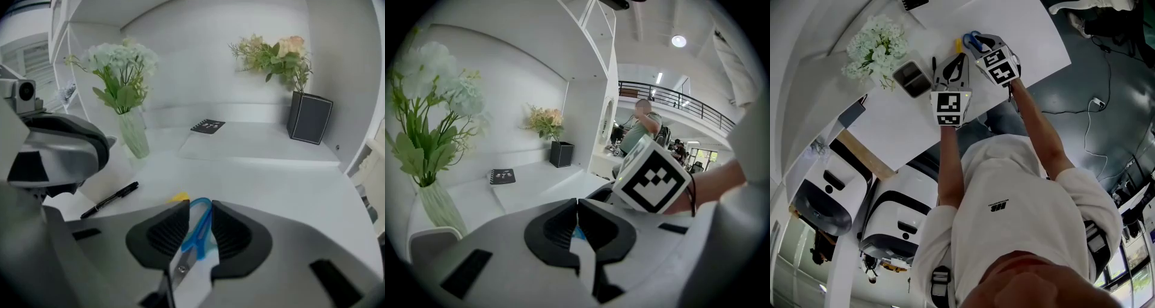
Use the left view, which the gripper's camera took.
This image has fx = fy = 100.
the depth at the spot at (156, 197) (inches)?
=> Around 6.9 in
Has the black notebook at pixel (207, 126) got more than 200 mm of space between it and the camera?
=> Yes
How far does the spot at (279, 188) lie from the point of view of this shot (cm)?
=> Around 13.8 cm
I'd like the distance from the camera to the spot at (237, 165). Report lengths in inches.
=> Around 7.8 in
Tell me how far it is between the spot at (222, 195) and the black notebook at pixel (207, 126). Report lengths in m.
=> Around 0.230 m
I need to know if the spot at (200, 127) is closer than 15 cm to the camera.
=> No
